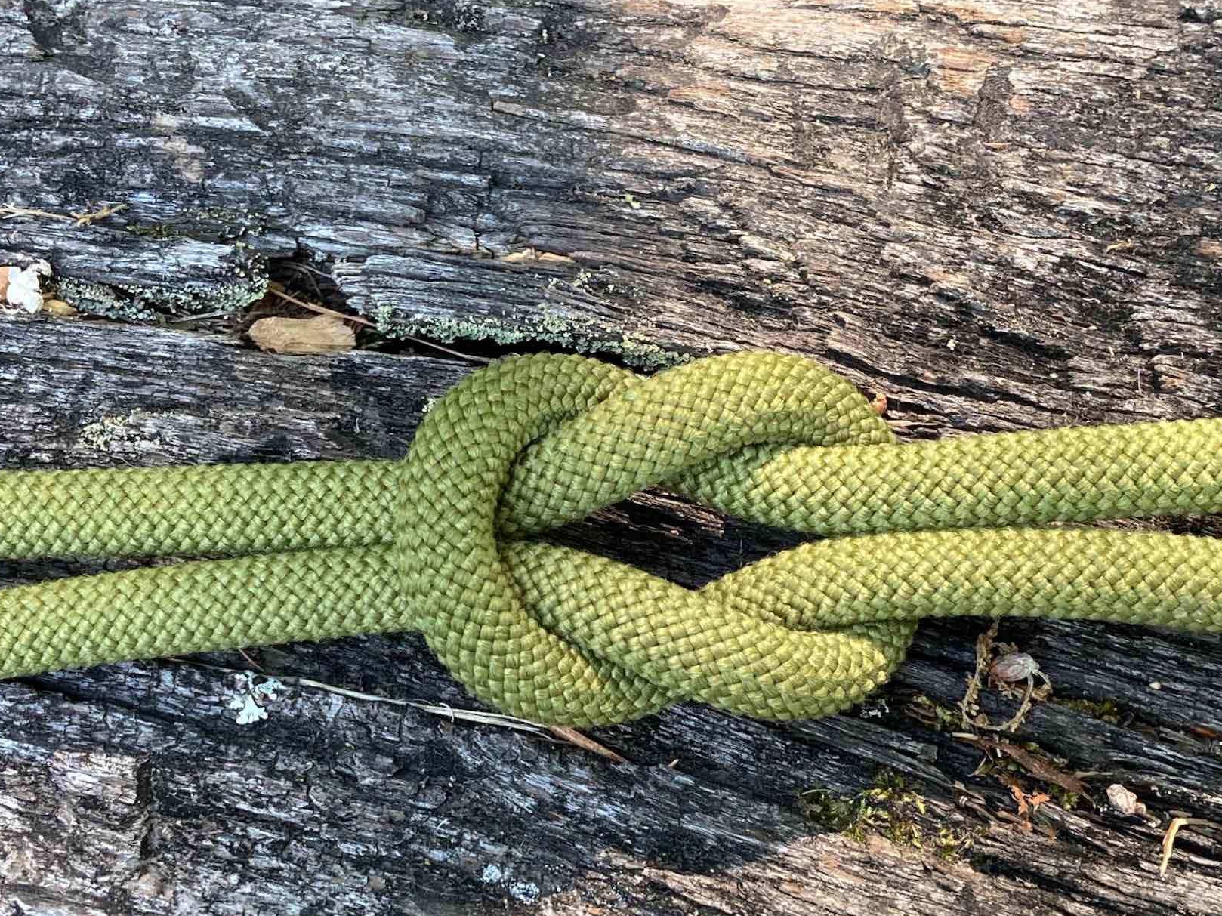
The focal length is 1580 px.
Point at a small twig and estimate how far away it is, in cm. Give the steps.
Pixel: (436, 710)
Edges: (173, 657), (626, 762)
Size in the image = √((626 − 173)² + (762 − 657)²) = 465 px
Physical size ≈ 5.4 cm
Depth = focal length × physical size ÷ size in the image = 1580 × 5.4 ÷ 465 = 18.3 cm
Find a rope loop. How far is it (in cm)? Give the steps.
Pixel: (609, 604)
Edges: (398, 503), (912, 624)
Size in the image = √((912 − 398)² + (624 − 503)²) = 528 px
Physical size ≈ 5.8 cm
Depth = focal length × physical size ÷ size in the image = 1580 × 5.8 ÷ 528 = 17.4 cm
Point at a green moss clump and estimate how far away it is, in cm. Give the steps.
Pixel: (884, 816)
Edges: (802, 794), (970, 839)
Size in the image = √((970 − 802)² + (839 − 794)²) = 174 px
Physical size ≈ 2.0 cm
Depth = focal length × physical size ÷ size in the image = 1580 × 2.0 ÷ 174 = 18.2 cm
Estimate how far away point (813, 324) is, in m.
0.186
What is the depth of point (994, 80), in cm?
18.8
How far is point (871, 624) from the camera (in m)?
0.178
